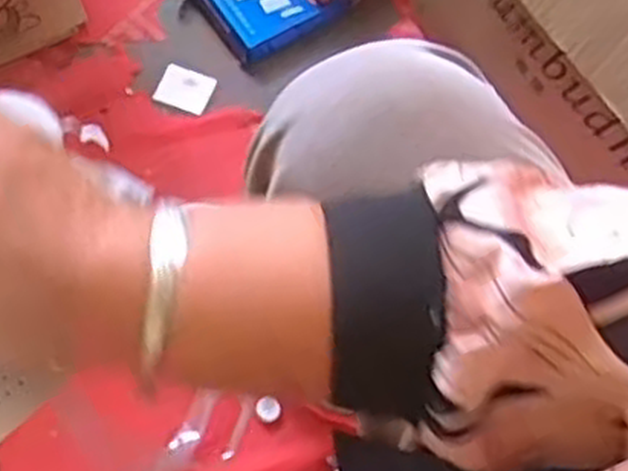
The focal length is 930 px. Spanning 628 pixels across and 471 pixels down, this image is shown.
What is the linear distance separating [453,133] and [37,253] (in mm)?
205

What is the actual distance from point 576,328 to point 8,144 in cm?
17.6

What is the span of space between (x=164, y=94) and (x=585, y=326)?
0.729 meters

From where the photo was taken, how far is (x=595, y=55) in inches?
28.28

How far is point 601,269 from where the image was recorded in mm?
282

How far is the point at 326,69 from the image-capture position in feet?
1.434

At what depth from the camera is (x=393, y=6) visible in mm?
1023

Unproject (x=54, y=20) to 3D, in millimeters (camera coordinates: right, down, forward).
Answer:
(-267, -221, 918)

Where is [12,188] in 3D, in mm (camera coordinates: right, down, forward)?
(-88, -13, 263)

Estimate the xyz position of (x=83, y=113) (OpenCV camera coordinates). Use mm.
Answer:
(-236, -124, 922)

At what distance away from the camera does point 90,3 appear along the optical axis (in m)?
0.975

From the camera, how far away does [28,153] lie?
0.910ft

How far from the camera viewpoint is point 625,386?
0.281 m

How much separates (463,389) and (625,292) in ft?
0.174

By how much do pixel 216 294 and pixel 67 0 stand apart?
28.49 inches

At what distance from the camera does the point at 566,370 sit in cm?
28.9

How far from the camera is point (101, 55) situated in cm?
94.3

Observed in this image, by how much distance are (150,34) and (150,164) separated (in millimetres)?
144
